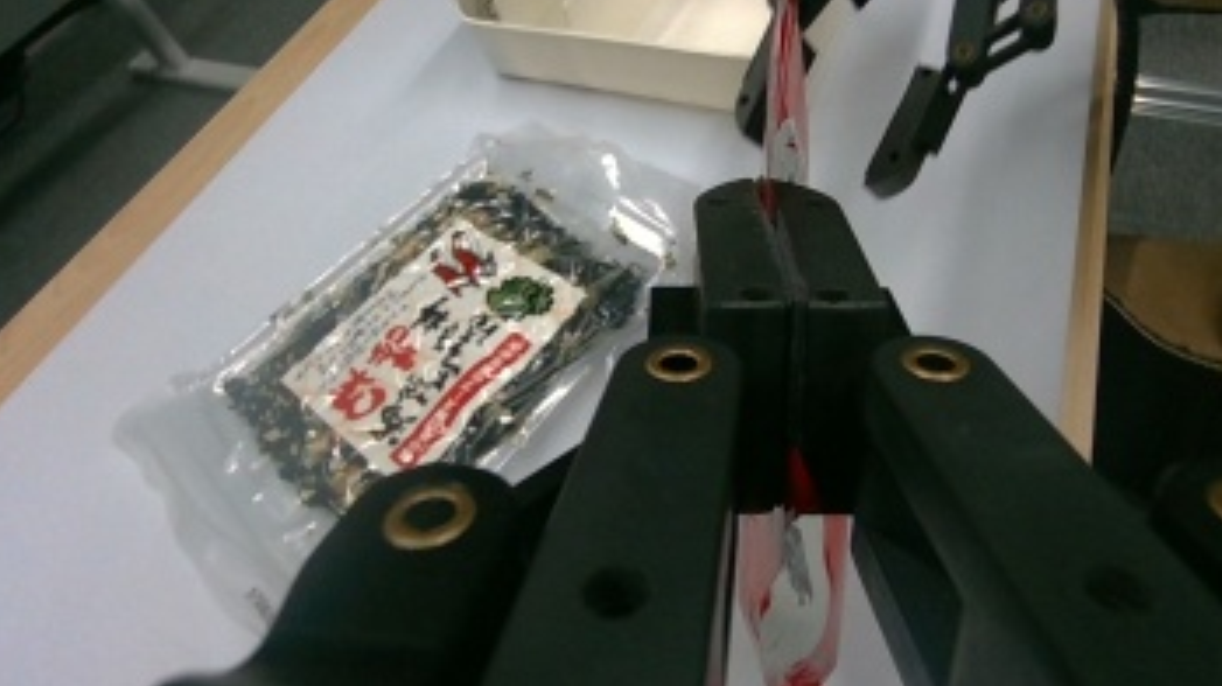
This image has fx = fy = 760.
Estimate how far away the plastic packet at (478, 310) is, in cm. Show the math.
Real span ≈ 27.7 cm
Endpoints: (182, 542), (656, 172)
Span in pixels = √((656 − 182)² + (542 − 172)²) = 601 px
Distance = focal length × real span / span in pixels = 760 × 27.7 / 601 = 35.0 cm
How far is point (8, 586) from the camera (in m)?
0.332
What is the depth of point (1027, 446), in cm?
6.4
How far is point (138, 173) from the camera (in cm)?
154.9
